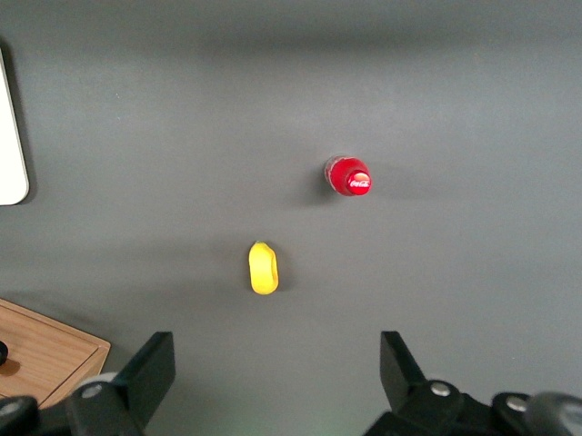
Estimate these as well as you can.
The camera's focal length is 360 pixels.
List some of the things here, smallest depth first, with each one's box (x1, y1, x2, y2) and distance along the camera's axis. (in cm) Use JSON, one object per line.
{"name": "red bottle", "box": [325, 155, 372, 196], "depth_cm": 45.2}
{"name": "yellow plastic object", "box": [249, 242, 278, 295], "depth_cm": 55.2}

